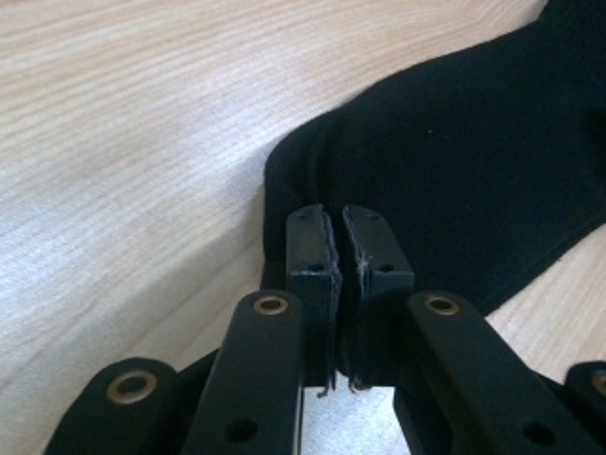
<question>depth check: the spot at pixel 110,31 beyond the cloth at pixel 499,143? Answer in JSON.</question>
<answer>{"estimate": false}</answer>
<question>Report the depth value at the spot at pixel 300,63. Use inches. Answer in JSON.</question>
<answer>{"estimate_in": 5.7}</answer>
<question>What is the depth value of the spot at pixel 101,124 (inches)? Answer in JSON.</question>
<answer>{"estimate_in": 4.5}</answer>
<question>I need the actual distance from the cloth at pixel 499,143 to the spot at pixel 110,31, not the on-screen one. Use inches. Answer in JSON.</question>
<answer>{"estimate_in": 5.5}</answer>
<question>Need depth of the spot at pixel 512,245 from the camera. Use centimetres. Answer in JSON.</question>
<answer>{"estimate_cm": 13.9}</answer>
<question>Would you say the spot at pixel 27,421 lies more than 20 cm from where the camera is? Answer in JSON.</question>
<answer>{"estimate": false}</answer>
